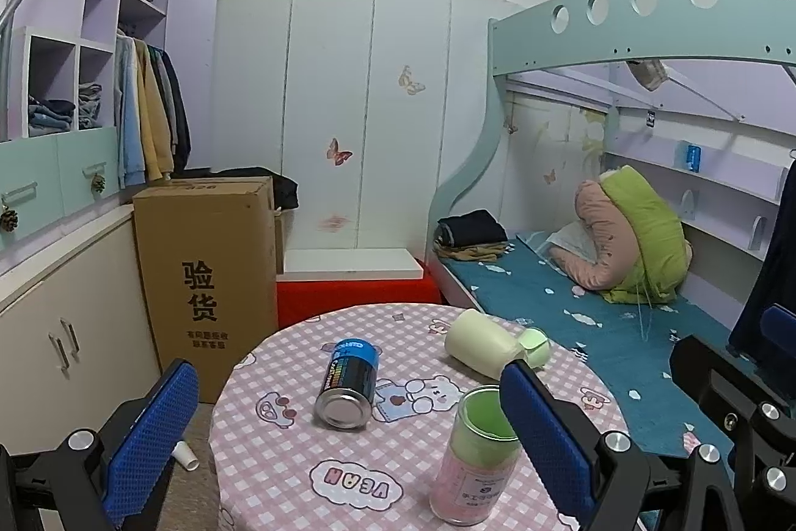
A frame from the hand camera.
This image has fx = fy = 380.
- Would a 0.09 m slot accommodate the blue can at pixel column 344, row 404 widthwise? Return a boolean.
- True
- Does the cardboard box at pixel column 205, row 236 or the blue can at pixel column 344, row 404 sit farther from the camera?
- The cardboard box is the more distant one.
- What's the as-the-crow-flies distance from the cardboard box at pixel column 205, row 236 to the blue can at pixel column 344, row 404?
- 896 mm
